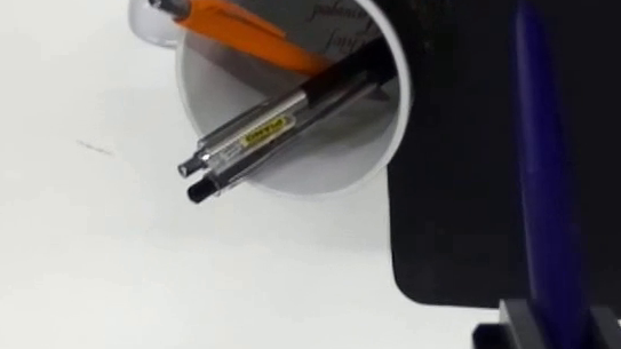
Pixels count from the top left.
depth check: the long dark-blue pen at (550, 181) beyond the spot at (287, 165)? No
Distance of the spot at (461, 60) from the lens? 36.7 centimeters
What's the range from the camera to the spot at (442, 201)? 39.7 centimeters
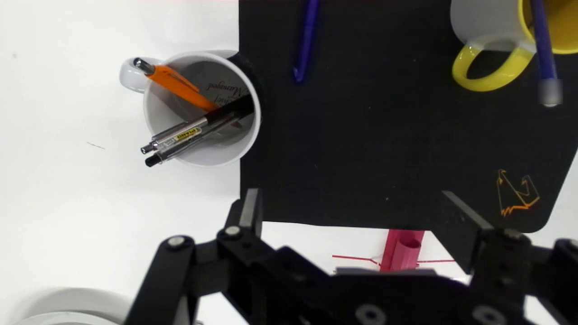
depth check: the spot at (477, 188) beyond the blue pen at (544, 54)? Yes
Distance of the spot at (227, 24) from the lens? 29.9 centimeters
What's the range from the camera to the spot at (121, 53)? 31.1 centimeters
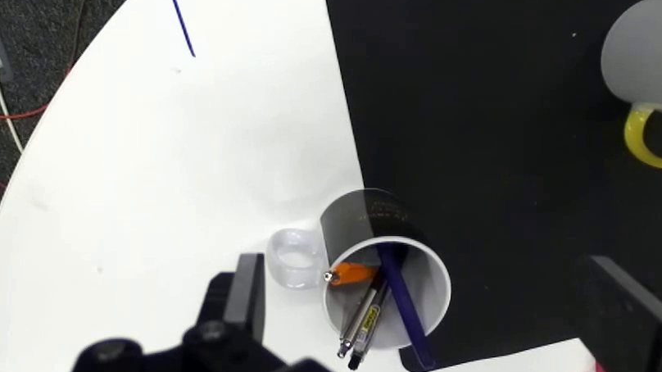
depth check: the spot at (510, 310) beyond the blue pen at (406, 305)? Yes
Distance of the dark mug at (363, 210) from the lens? 41.5 centimeters
What's the range from the camera to the orange pen at (354, 273)? 38.0 centimeters
